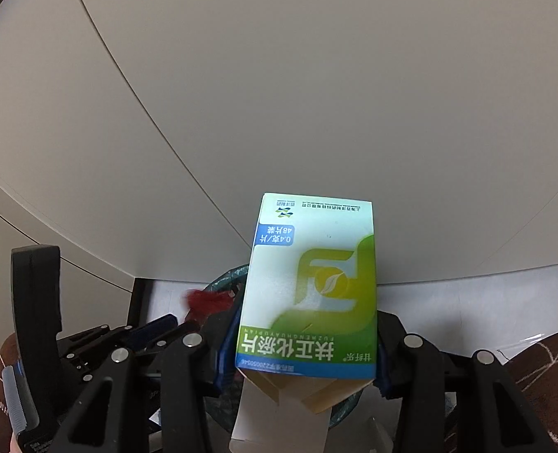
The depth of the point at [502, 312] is 43 centimetres.
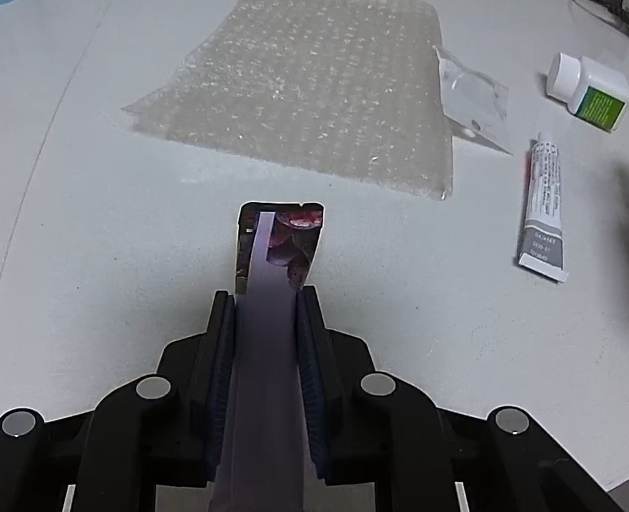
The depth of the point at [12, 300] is 17 centimetres.
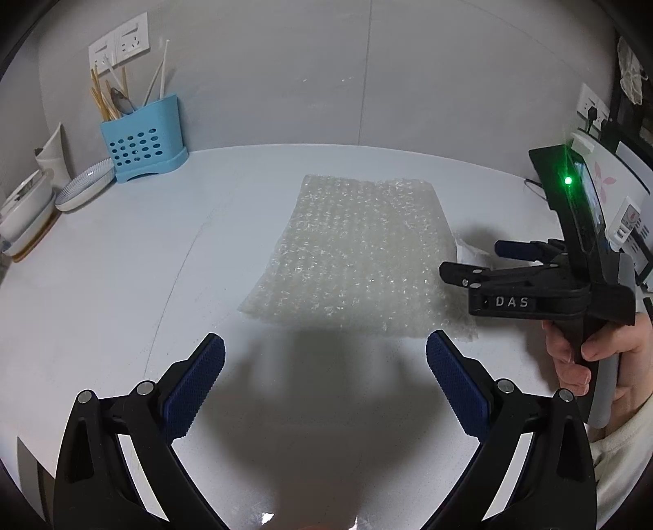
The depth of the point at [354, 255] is 23 centimetres.
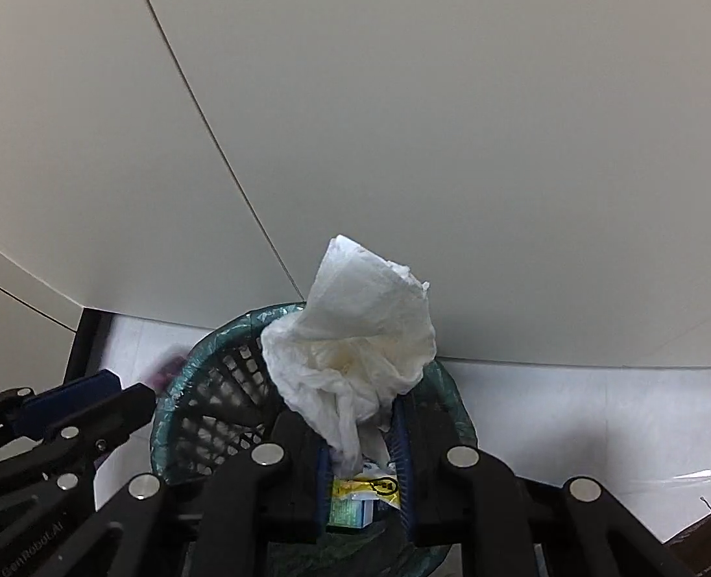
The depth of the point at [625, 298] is 25 centimetres.
